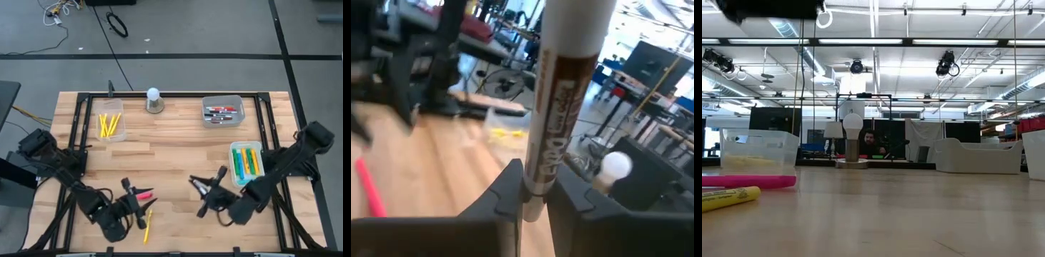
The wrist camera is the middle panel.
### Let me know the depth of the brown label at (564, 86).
About 2.0 in from the camera.

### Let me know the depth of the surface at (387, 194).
About 13.1 in from the camera.

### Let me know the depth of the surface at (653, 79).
About 122.4 in from the camera.

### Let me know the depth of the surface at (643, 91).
About 127.4 in from the camera.

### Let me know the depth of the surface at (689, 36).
About 182.1 in from the camera.

